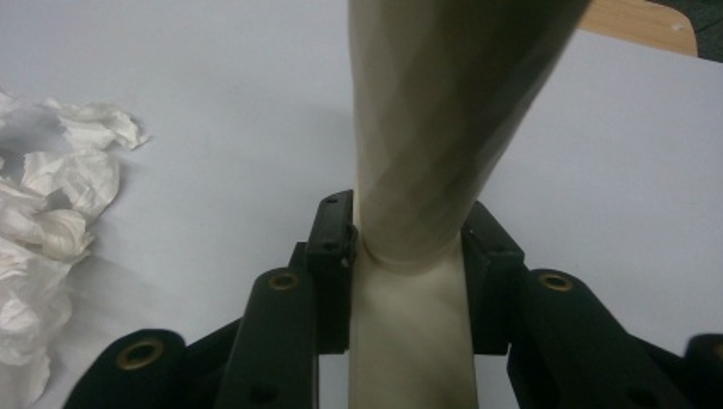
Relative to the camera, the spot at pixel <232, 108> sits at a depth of 0.220 meters.
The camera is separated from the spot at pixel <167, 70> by 0.231 meters.
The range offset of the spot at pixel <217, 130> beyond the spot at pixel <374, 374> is 0.139 meters.
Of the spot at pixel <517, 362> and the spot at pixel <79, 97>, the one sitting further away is the spot at pixel <79, 97>.
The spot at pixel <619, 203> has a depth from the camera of 0.203 meters.
